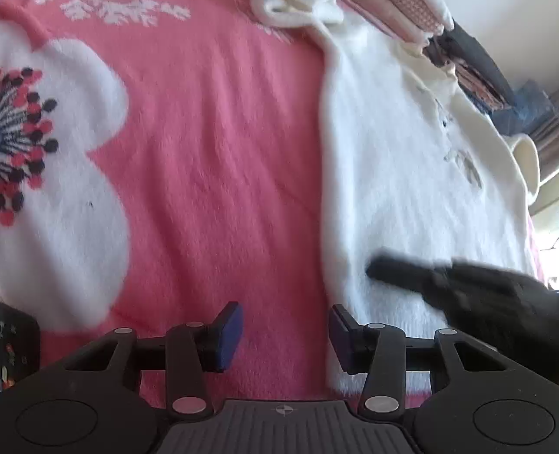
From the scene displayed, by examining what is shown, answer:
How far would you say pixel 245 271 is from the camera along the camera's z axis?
173mm

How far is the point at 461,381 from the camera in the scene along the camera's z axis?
62 mm

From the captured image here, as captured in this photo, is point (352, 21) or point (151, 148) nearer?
point (151, 148)

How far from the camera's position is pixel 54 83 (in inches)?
6.04

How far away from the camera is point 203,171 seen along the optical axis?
18.5 centimetres

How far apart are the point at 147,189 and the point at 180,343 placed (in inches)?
3.99

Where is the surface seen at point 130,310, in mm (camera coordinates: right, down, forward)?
(-69, 38, 137)

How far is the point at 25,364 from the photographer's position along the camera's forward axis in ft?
0.345

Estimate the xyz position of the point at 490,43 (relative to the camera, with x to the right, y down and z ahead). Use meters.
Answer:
(1.091, -0.968, 1.236)

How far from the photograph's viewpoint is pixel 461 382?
0.062 metres

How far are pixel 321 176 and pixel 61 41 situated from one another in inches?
8.70

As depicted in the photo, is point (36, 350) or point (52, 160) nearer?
point (36, 350)

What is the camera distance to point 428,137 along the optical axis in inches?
14.96

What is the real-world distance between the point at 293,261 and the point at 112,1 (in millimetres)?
270

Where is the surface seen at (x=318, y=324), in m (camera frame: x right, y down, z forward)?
(0.022, 0.056, 0.184)

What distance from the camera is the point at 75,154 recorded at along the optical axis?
0.147 meters

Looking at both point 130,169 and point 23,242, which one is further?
point 130,169

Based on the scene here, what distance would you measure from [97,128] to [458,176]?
404 mm

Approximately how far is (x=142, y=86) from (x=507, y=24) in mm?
1812

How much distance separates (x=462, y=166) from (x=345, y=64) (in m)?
0.226

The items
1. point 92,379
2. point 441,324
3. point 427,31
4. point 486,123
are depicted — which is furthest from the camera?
point 427,31

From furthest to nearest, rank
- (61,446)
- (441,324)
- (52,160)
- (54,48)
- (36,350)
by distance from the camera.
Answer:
(441,324)
(54,48)
(52,160)
(36,350)
(61,446)

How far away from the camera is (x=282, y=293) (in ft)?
0.591
